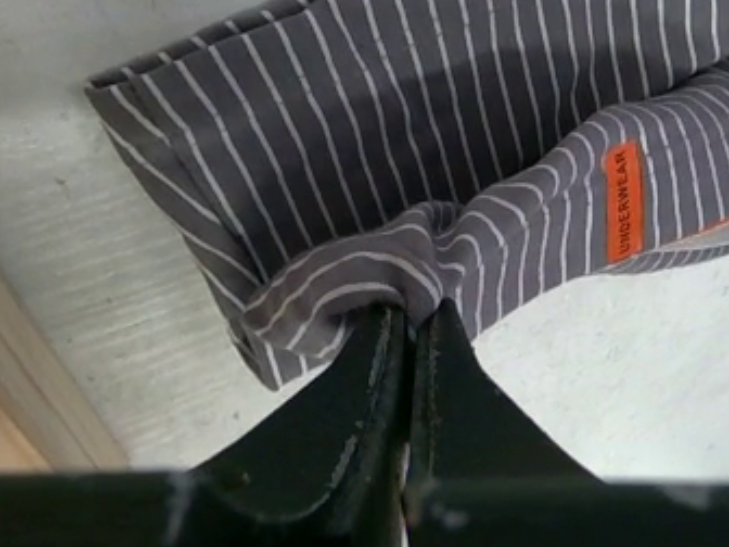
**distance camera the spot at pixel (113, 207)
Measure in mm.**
179

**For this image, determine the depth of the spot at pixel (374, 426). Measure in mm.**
89

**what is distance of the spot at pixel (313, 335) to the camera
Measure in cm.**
15.4

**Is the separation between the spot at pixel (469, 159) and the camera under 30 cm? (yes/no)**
Yes

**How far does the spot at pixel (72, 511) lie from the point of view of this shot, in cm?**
3.4

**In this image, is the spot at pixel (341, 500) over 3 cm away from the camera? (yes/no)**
Yes

